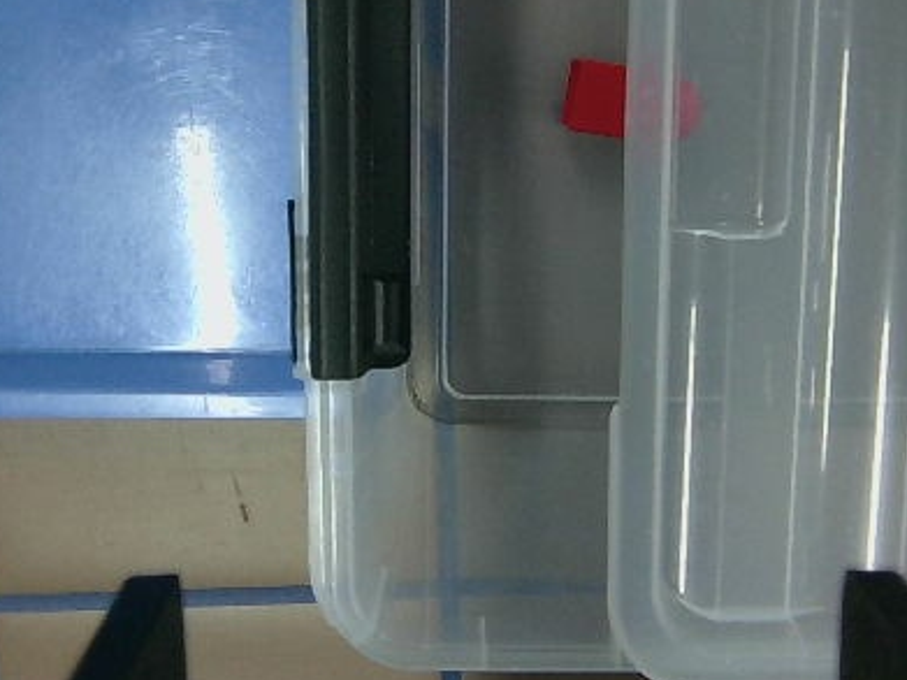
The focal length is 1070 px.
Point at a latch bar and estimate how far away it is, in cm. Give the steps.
Location: (353, 77)
Endpoints: (309, 85), (409, 85)
Size in pixels = 409 - 309 = 100 px
Real size ~ 3.2 cm
Distance from the camera = focal length * real size / size in pixels = 1070 * 3.2 / 100 = 34.2 cm
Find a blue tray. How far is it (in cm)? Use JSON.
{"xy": [38, 54], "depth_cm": 49.7}
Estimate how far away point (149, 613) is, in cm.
13.1
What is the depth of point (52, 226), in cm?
50.9
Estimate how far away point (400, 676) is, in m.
0.546
